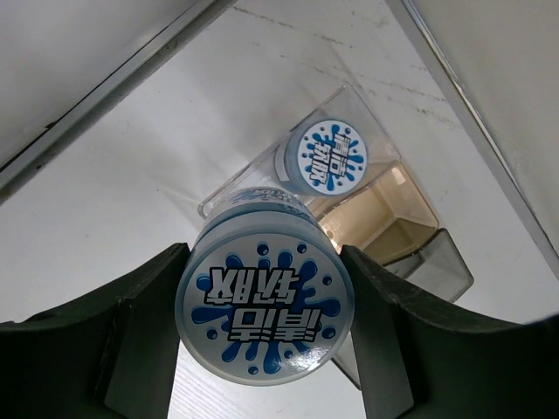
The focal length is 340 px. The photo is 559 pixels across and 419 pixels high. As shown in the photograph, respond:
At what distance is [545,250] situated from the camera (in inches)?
18.28

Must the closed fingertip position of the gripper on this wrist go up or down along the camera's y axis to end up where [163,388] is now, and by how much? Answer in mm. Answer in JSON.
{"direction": "down", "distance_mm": 39}

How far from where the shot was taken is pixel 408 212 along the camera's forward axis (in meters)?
0.356

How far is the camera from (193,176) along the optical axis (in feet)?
1.032

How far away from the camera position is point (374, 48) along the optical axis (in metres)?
0.344

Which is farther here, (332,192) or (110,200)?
(110,200)

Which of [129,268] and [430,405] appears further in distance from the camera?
[129,268]

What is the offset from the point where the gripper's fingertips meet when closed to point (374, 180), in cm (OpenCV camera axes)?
(8.6, -4.6, 14.8)

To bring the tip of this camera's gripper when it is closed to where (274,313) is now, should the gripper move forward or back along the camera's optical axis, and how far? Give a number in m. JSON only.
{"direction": "back", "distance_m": 0.029}

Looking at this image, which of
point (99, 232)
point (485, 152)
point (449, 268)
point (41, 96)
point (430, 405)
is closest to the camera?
point (430, 405)

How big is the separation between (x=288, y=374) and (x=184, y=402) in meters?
0.278

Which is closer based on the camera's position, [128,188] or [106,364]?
[106,364]

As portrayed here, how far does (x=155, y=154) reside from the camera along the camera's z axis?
0.303m

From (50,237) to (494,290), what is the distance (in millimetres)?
508

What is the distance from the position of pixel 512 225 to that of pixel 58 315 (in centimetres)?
49.9

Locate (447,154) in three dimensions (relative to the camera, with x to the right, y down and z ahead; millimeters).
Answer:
(190, -69, 389)

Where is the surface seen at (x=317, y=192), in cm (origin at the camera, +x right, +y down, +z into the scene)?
(2.8, -1.7, 27.1)

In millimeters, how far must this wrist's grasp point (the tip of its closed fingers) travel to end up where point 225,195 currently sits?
185

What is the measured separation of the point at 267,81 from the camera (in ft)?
1.046

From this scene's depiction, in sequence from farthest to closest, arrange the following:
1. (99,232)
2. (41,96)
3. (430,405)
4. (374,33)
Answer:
(374,33), (99,232), (41,96), (430,405)

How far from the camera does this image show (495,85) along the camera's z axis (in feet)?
1.200

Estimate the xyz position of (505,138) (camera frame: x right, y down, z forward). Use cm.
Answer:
(26.8, -9.2, 40.6)

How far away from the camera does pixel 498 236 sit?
43.0 cm

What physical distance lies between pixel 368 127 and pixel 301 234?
27.1 centimetres

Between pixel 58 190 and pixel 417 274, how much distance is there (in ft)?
1.216

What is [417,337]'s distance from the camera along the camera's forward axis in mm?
68

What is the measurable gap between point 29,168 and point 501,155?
1.647 ft
